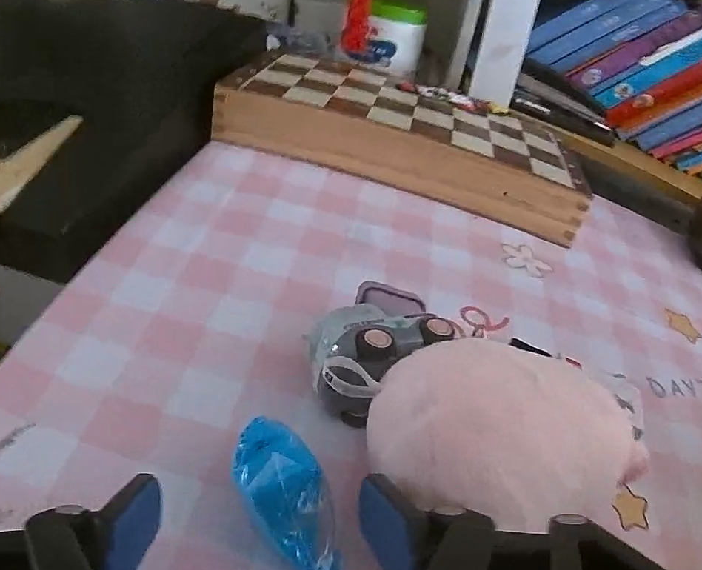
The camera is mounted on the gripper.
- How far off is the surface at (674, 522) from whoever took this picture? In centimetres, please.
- 22.3 cm.
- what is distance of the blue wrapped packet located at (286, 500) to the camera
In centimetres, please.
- 15.5 cm.
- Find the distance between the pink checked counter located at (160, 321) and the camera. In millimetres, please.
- 248 mm.
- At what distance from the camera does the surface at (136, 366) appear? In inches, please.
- 8.8 in.
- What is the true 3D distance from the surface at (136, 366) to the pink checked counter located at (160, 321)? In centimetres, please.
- 3.0 cm.
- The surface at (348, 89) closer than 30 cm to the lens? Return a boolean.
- False
